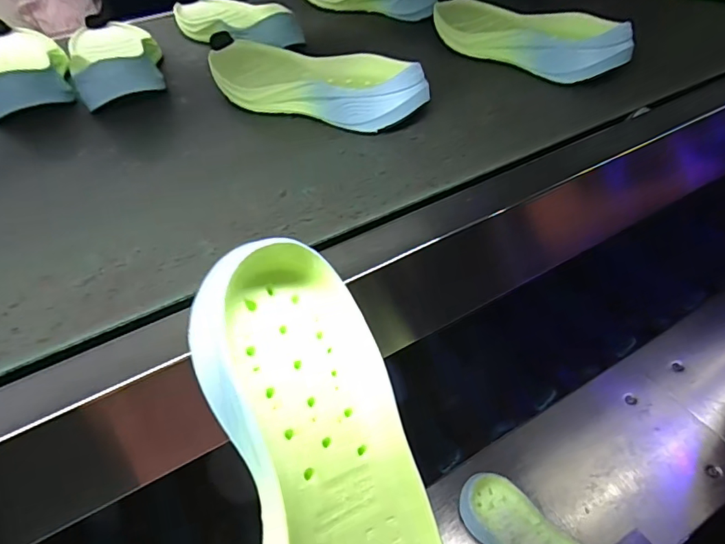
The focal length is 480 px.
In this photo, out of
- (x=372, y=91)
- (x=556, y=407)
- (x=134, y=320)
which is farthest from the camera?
(x=556, y=407)

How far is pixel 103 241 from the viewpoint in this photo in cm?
42.0

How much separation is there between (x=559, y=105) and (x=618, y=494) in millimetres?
487

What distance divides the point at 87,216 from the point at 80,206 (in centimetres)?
2.0

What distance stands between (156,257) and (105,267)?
1.43 inches

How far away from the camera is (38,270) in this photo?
0.400 meters

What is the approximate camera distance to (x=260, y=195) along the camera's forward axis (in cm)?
43.9

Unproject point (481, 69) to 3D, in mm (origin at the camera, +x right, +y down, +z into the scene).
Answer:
(141, -231, 561)

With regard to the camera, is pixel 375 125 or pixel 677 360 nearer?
pixel 375 125

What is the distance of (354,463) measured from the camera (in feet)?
0.855

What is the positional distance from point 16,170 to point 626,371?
2.648 ft

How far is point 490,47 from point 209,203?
1.234ft

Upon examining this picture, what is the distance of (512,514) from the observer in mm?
548

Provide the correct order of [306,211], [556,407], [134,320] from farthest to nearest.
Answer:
[556,407], [306,211], [134,320]

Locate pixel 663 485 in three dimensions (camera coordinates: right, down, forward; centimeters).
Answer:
(40.0, 28.4, 55.9)

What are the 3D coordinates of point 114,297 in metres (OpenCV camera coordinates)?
(-0.169, 0.020, 0.361)

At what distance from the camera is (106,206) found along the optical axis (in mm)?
462

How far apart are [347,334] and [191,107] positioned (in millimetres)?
434

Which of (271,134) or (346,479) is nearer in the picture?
(346,479)

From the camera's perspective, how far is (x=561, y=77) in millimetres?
516

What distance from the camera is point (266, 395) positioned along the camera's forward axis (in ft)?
0.826

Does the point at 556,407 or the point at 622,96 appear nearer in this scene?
the point at 622,96

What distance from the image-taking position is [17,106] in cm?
61.4
